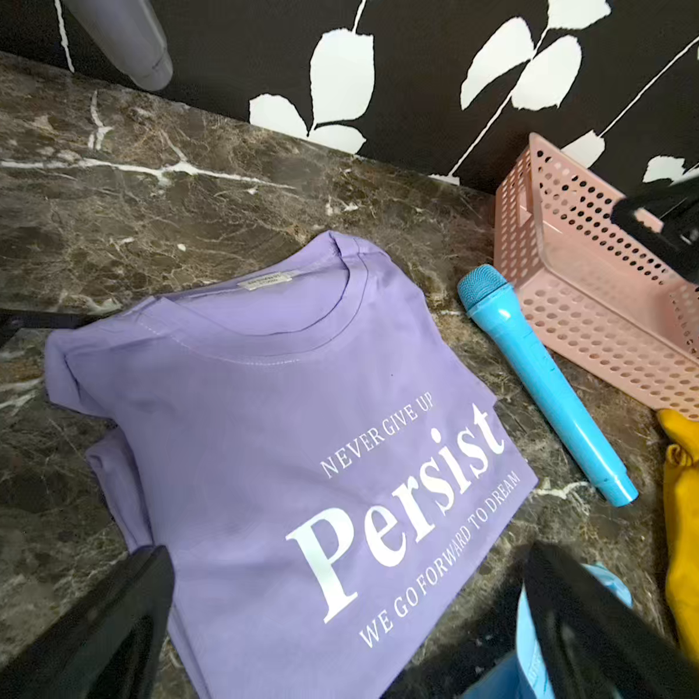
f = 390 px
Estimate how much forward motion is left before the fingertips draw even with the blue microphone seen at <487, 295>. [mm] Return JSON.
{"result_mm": 287}
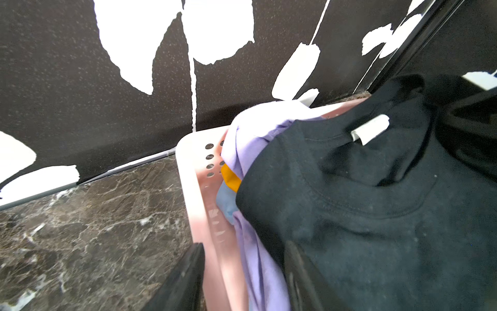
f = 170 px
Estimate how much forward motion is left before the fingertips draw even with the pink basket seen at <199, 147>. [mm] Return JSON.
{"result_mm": 82}
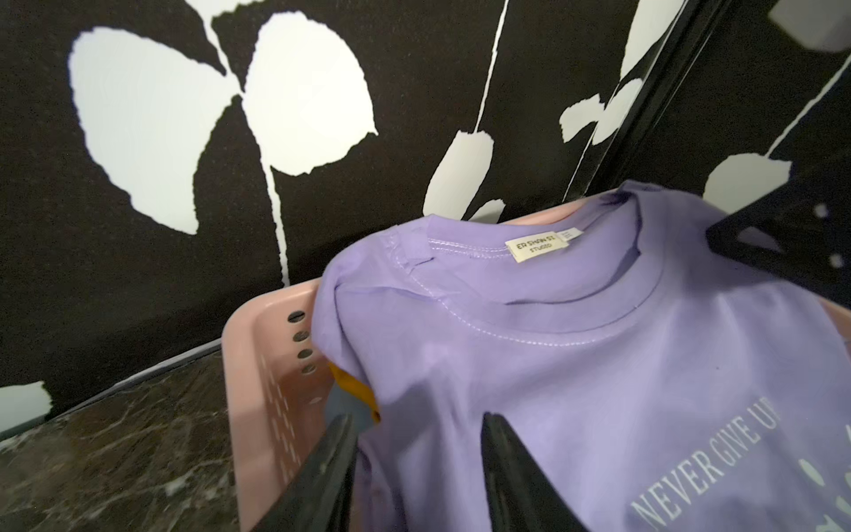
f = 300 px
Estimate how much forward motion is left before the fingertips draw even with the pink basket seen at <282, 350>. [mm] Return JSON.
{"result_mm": 61}
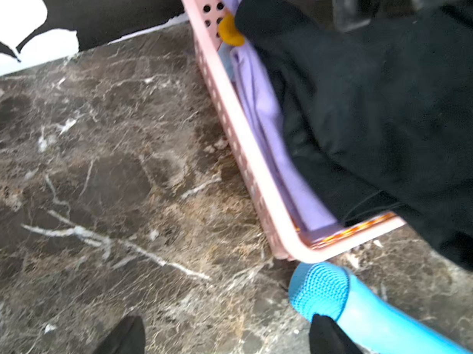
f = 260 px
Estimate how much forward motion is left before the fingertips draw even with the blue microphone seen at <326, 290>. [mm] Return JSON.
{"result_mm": 69}
